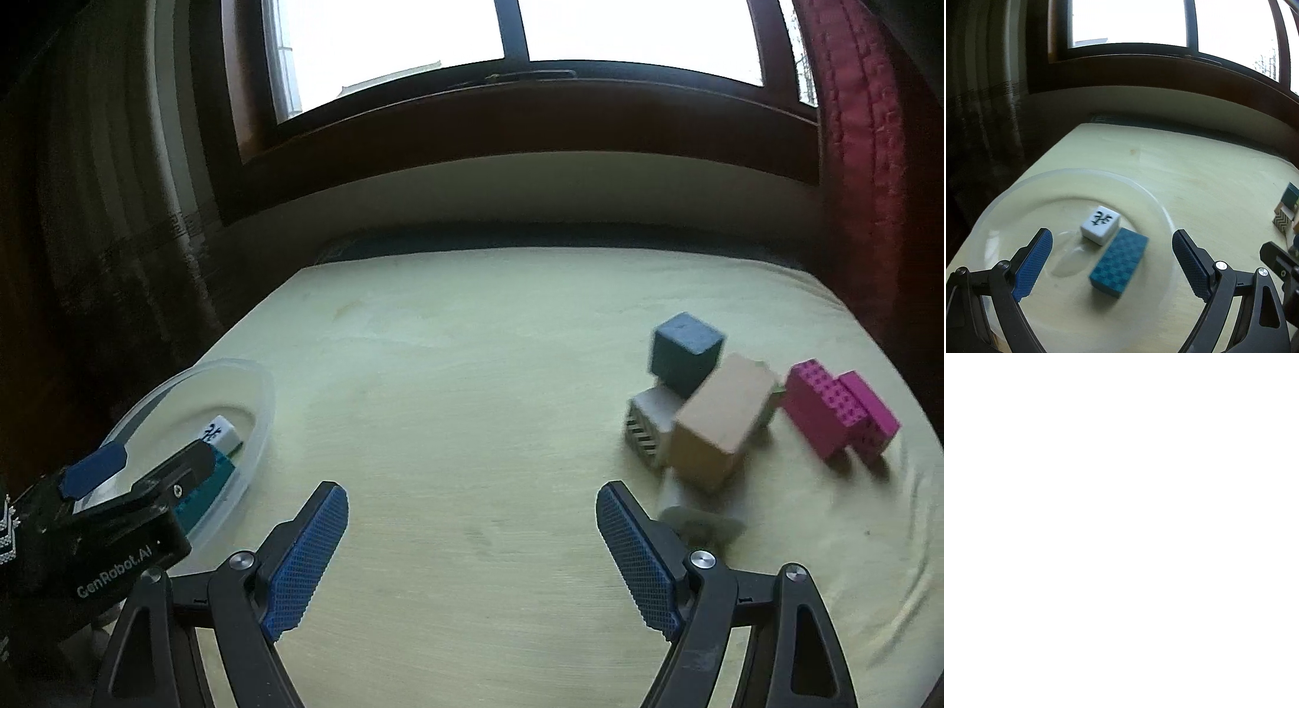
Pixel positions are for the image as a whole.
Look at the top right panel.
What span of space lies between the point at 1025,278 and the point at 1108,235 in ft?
0.382

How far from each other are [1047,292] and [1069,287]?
2.4cm

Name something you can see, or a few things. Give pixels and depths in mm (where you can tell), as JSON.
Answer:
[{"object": "teal checkered block", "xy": [1119, 263], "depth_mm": 126}, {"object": "clear plastic dish", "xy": [1002, 198]}, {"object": "white mahjong tile", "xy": [1100, 224], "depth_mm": 173}]

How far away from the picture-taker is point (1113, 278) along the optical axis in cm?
11.5

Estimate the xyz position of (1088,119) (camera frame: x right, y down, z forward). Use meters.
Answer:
(-0.111, -0.189, 0.524)

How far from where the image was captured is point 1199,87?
0.448m

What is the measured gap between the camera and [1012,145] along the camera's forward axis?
0.544 meters

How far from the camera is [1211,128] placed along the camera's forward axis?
1.701 ft

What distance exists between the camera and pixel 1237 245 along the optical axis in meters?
0.160

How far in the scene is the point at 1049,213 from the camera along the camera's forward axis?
0.682 ft

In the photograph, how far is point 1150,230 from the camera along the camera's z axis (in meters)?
0.188

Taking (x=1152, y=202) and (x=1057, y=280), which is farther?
(x=1152, y=202)

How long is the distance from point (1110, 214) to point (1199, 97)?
0.502m

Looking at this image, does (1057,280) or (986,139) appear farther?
(986,139)

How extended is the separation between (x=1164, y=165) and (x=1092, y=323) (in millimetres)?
275

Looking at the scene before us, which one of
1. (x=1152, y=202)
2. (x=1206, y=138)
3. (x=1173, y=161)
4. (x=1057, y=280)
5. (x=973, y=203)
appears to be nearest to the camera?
(x=1057, y=280)

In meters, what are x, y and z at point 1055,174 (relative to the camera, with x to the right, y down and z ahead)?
(-0.099, -0.003, 0.234)
